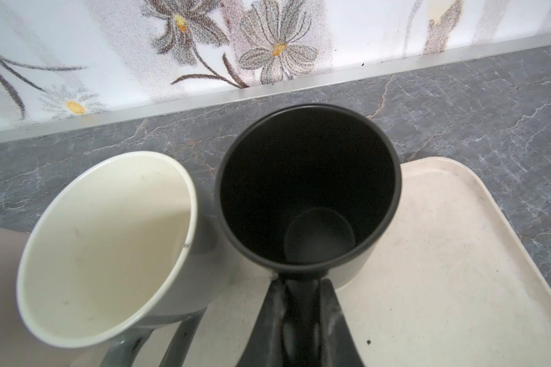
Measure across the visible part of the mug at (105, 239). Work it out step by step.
Physical size ~ 8.1 cm
Opposite edges: (72, 181), (154, 326)
Size in the image = sqrt((154 - 72)**2 + (326 - 181)**2) = 167 px
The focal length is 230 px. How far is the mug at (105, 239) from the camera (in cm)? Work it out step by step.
Distance from the camera = focal length * physical size / size in the image = 230 * 8.1 / 167 = 11.2 cm
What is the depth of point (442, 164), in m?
0.20
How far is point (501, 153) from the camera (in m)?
0.21
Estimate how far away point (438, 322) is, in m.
0.15
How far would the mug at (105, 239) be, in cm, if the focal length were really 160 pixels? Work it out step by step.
Distance from the camera = focal length * physical size / size in the image = 160 * 8.1 / 167 = 7.8 cm
